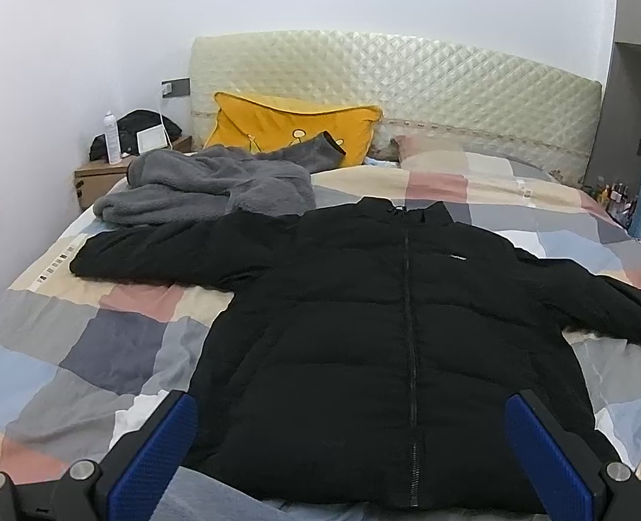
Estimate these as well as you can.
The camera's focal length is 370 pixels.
- closer to camera: the yellow pillow located at (289,126) or the black puffer jacket located at (402,336)?
(1) the black puffer jacket
(2) the yellow pillow
- 1
- Which has more distance from the camera: the checked quilt located at (76,336) or the grey fleece garment located at (200,188)?
(1) the grey fleece garment
(2) the checked quilt
- 1
- Depth-wise, which is further back, the surface at (376,167) or the nightstand located at (100,176)?
(1) the nightstand located at (100,176)
(2) the surface at (376,167)
- 1
- Tell me how far into the scene the surface at (234,363) sits, measured from the camera.
(1) 0.69m
(2) 0.19m
(3) 0.29m
(4) 0.45m
- 4
- Looking at this photo, what's the depth of the surface at (177,73)?
(1) 1.47m
(2) 0.82m
- 1
